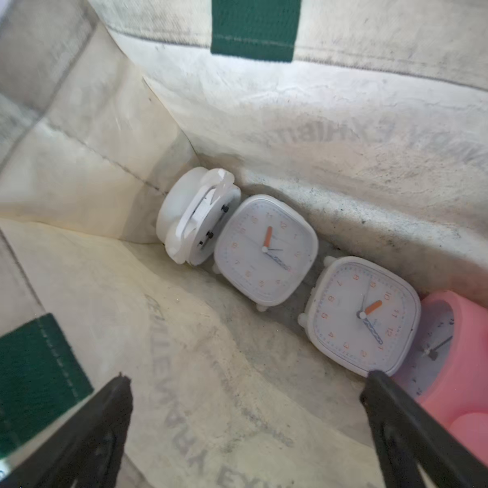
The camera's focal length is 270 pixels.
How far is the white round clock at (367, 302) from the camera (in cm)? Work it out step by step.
Physical size ≈ 9.1 cm
Opposite edges: (339, 364), (383, 268)
Size in pixels = sqrt((383 - 339)^2 + (364 - 268)^2) = 106 px
Distance from the camera = focal length * physical size / size in pixels = 270 * 9.1 / 106 = 23.2 cm
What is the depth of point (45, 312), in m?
0.12
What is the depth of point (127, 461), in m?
0.11
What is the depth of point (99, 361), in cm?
12.6
